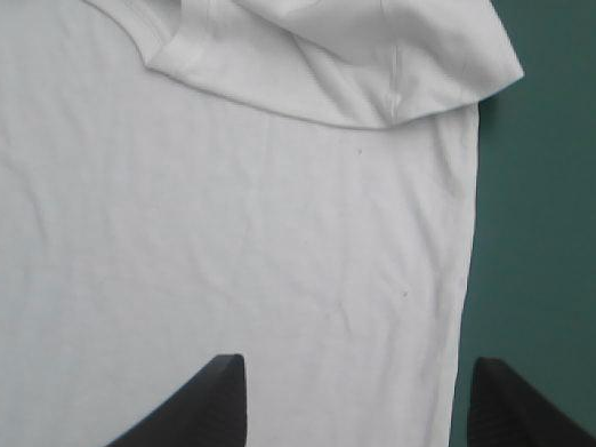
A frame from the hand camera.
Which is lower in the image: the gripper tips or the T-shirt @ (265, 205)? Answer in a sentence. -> In the image, the gripper tips appear lower than the T-shirt @ (265, 205).
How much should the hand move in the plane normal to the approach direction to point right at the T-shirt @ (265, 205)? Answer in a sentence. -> Move the gripper 2.4 inches to the left and 1.4 inches down.
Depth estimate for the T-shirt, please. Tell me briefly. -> Close to 15.2 inches.
